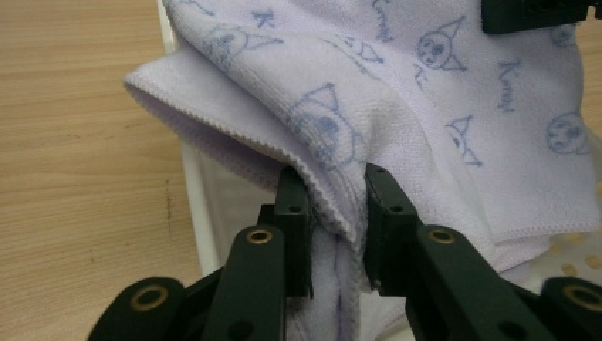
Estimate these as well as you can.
As for the spot at pixel (94,47) and the spot at pixel (382,121), the farther away is the spot at pixel (94,47).
Between the spot at pixel (479,128) and the spot at pixel (351,260), the more distant from the lens is the spot at pixel (479,128).
In the comparison between the spot at pixel (293,196) and the spot at pixel (433,27), the closer to the camera is the spot at pixel (293,196).
From where the picture was taken, the spot at pixel (459,91) is about 152 millimeters away.
A string stretched from the spot at pixel (94,47) to the spot at pixel (382,121) would measure 285 millimeters.
